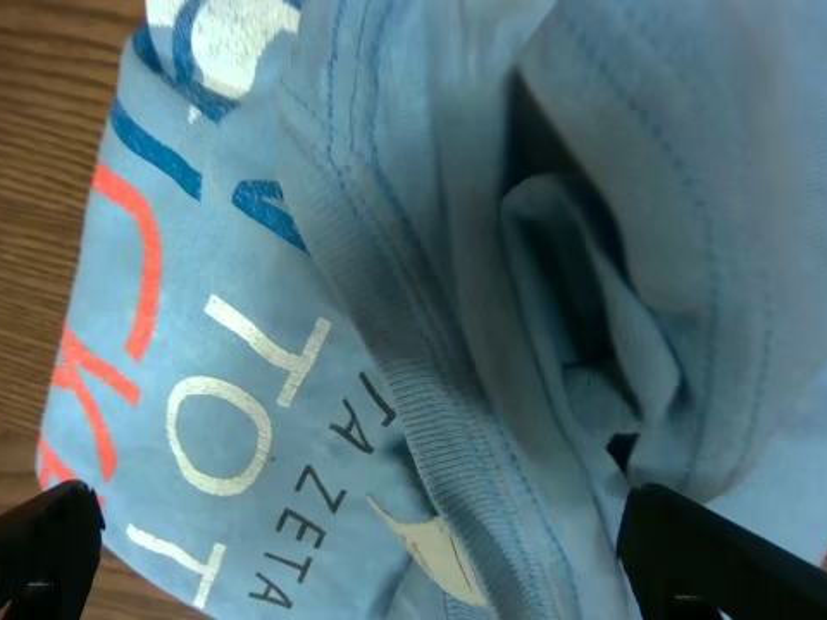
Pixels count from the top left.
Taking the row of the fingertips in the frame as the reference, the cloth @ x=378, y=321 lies above it.
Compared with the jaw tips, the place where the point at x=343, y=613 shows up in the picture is lower.
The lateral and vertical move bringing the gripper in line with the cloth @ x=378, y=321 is 0 inches to the right and 1 inch up.
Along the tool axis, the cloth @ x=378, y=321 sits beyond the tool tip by 1 inch.
